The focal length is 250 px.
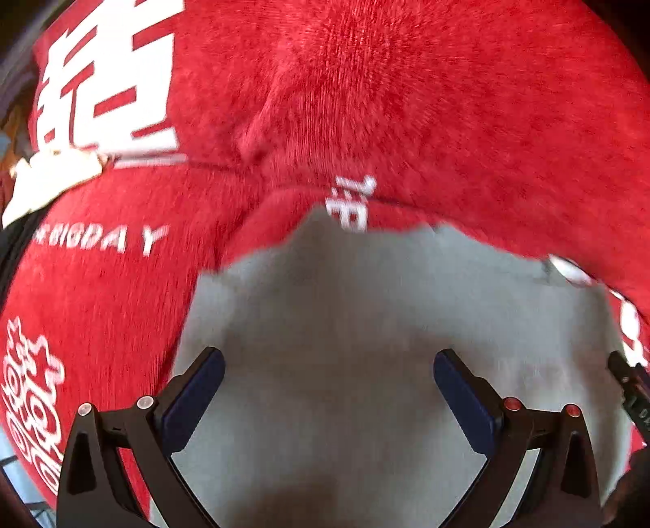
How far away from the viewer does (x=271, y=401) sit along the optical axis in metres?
0.134

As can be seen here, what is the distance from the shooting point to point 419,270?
0.176 m

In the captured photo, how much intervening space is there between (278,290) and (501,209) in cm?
17.3

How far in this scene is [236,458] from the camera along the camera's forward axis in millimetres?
112

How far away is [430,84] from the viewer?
0.333 ft

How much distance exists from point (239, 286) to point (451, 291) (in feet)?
0.518

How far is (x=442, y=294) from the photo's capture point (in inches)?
6.70

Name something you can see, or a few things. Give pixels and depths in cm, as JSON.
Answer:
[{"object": "grey knit garment", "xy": [345, 325], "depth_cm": 15.8}, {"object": "plush red cover", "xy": [406, 122], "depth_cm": 12.6}]

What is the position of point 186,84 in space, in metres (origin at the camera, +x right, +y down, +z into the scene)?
(-0.119, -0.163, 0.140)

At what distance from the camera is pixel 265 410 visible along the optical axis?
0.131 metres

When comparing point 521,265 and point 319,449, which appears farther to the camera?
point 521,265

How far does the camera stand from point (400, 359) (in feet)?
0.486

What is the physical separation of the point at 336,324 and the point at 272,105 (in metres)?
0.158

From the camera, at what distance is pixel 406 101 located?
0.377 ft

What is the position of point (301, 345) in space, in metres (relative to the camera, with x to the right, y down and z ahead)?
(-0.016, 0.042, 0.151)

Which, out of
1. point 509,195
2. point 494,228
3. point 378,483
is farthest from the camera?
point 494,228

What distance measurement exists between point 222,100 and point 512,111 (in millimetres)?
204
